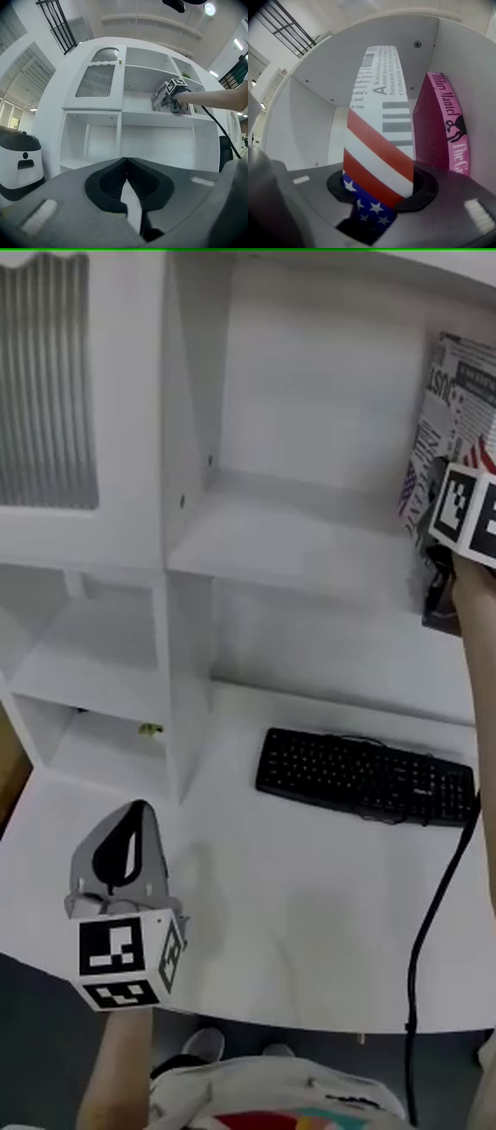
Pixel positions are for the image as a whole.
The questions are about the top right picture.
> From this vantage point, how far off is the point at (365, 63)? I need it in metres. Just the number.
0.085
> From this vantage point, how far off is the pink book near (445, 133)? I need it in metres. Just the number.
0.056
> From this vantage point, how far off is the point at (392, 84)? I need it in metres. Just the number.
0.068
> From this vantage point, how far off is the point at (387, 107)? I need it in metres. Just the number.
0.063
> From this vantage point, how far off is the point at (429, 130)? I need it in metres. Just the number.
0.096
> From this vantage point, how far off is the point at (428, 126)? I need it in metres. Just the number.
0.099
